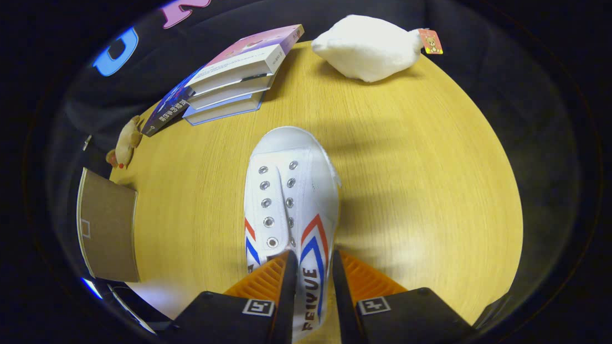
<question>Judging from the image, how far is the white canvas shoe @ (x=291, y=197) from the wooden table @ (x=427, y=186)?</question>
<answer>13.5 cm.</answer>
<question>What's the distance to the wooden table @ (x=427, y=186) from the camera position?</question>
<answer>15.4 cm.</answer>
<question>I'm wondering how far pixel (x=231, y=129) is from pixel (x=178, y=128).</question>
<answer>19.3 cm.</answer>
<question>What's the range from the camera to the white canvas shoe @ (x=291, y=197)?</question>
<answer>14.0 cm.</answer>
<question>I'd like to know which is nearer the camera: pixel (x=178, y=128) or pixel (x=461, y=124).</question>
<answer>Pixel (x=461, y=124).</answer>
